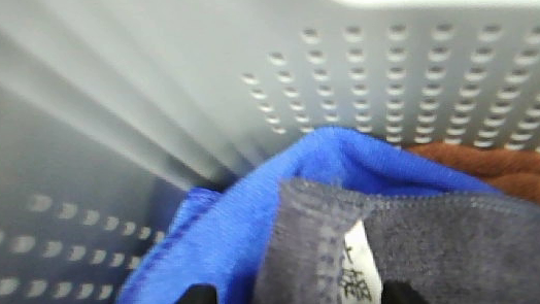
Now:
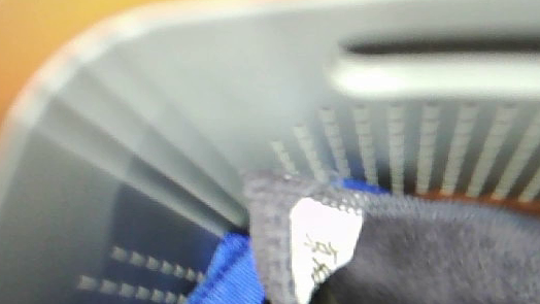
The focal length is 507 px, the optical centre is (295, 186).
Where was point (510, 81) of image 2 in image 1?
out of view
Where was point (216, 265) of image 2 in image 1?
[177, 223]
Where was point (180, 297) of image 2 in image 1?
[133, 260]
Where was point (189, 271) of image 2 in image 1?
[144, 229]
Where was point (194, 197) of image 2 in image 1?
[148, 141]
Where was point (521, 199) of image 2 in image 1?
[536, 159]
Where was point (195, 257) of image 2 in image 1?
[151, 213]
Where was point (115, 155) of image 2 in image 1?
[32, 76]
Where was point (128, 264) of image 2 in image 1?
[57, 218]
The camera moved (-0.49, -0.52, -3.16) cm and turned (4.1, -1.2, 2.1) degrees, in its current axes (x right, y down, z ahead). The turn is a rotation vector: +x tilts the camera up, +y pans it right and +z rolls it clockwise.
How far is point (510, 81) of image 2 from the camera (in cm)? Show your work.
In image 1: out of view, so can't triangulate
Depth: about 13.7 cm
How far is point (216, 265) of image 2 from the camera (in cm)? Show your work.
In image 1: (177, 223)
Lens distortion: small
Without the rotation = (177, 223) rotated by (-4.1, 1.2, -2.1) degrees = (189, 264)
Disparity in x = 189 - 216 = -27 px
Pixels from centre = 189 - 295 = -106 px
Depth = (focal length * move right - pixels from centre * move ahead) / disparity = (507 * (-0.49) - (-106) * (-3.16)) / (-27) = (-248.43 - 334.96) / (-27) = -583.39 / (-27) = 21.6 cm
